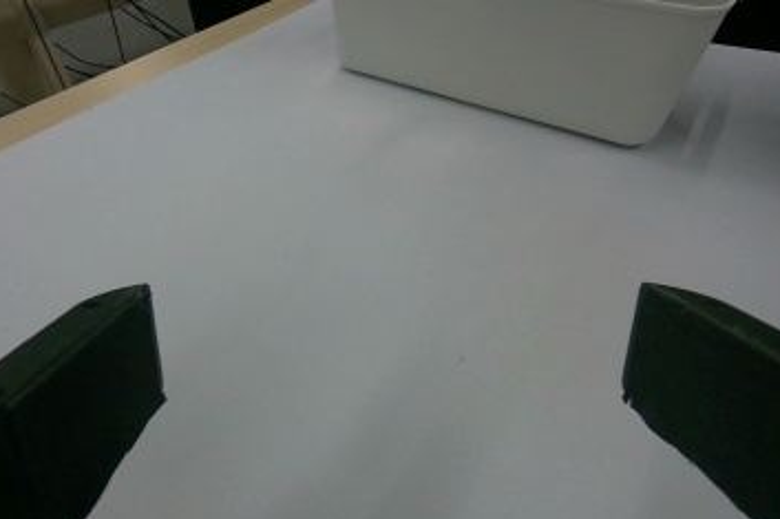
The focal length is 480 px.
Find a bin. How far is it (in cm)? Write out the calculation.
Pixel: (535, 56)
Endpoints: (363, 73), (690, 73)
Size in pixels = 690 - 363 = 327 px
Physical size: about 23.9 cm
Depth = focal length * physical size / size in pixels = 480 * 23.9 / 327 = 35.1 cm
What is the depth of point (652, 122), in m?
0.32
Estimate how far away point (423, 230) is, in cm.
28.6
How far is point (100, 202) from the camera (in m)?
0.31
